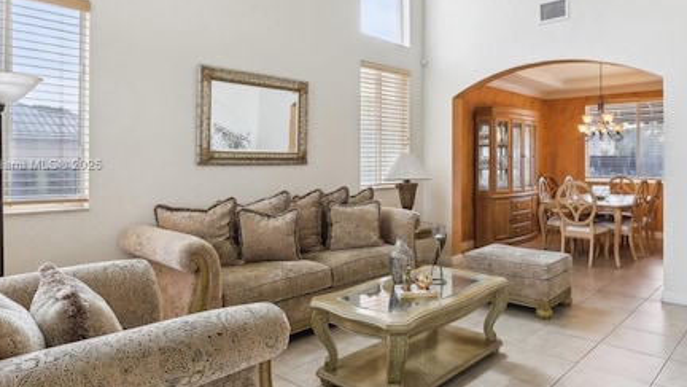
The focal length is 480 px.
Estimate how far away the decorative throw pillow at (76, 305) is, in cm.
144.5
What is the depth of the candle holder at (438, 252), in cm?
320.5
